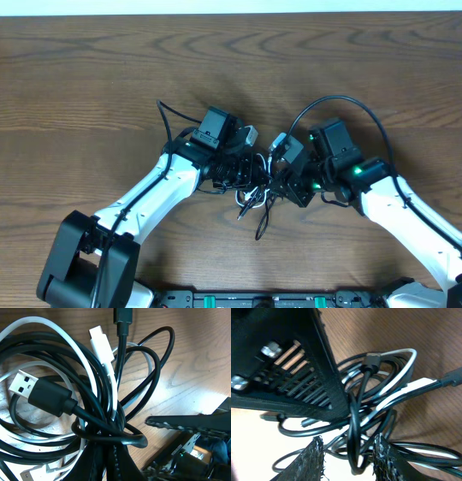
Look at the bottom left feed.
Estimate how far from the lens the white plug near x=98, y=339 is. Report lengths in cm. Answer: Depth: 8.5 cm.
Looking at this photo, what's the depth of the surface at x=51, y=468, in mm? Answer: Estimated at 159 mm.
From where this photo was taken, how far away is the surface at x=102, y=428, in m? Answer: Looks like 0.081 m.
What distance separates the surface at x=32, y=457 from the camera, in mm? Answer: 99 mm, roughly.
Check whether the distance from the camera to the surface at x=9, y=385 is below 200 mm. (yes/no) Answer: Yes.
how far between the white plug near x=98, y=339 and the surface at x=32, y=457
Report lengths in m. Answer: About 0.086 m.
